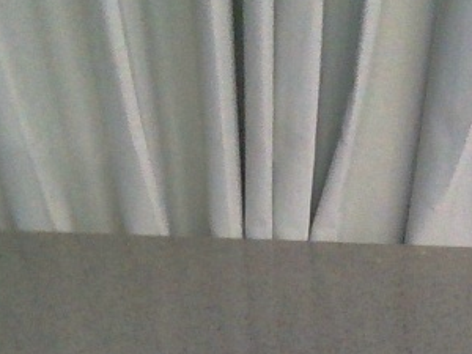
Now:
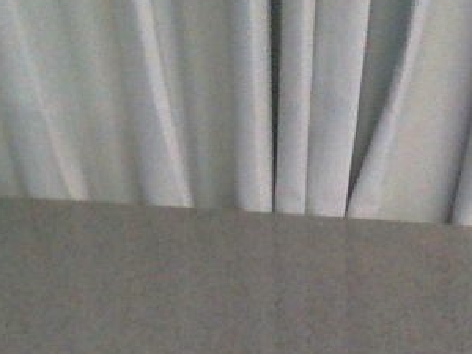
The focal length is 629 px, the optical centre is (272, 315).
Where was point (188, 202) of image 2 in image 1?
[165, 231]
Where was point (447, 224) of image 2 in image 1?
[400, 244]
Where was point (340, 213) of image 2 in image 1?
[304, 236]
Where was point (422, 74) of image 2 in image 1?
[370, 111]
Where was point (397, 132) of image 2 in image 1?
[351, 163]
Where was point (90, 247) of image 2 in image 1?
[75, 273]
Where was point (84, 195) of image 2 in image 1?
[68, 228]
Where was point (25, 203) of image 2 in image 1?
[13, 235]
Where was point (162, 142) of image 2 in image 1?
[140, 176]
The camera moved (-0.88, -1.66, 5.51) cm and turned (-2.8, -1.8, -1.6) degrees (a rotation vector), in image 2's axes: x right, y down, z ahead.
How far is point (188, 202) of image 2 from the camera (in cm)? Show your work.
Same point in image 1: (165, 231)
Lens distortion: small
Corrected for the turn = (165, 231) rotated by (2.8, 1.8, 1.6) degrees = (187, 197)
Disparity in y = 197 − 202 = -5 px, too small to triangulate
Depth by eye ≈ 66.7 cm
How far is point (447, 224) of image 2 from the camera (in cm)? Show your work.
Same point in image 1: (400, 244)
Lens distortion: small
Corrected for the turn = (400, 244) rotated by (2.8, 1.8, 1.6) degrees = (424, 216)
Disparity in x = 424 − 447 = -23 px
Pixels from centre = 424 − 272 = 152 px
Depth = (focal length × move right − pixels from centre × move ahead) / disparity = (629 × (-0.88) − 152 × 5.51) / (-23) = (-553.52 − 837.52) / (-23) = -1391.04 / (-23) = 60.5 cm
